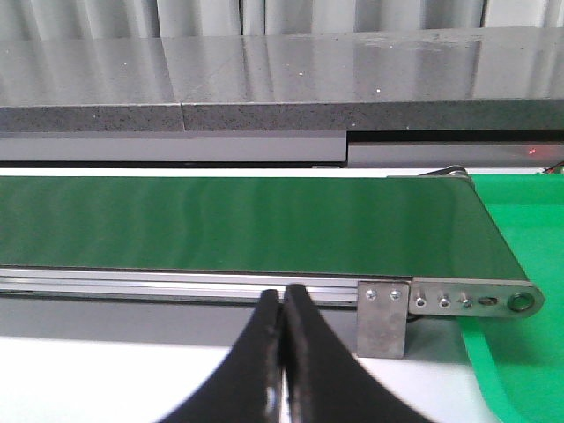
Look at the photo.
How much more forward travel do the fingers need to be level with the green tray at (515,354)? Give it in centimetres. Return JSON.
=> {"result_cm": 15.6}
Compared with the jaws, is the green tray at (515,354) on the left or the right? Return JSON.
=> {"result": "right"}
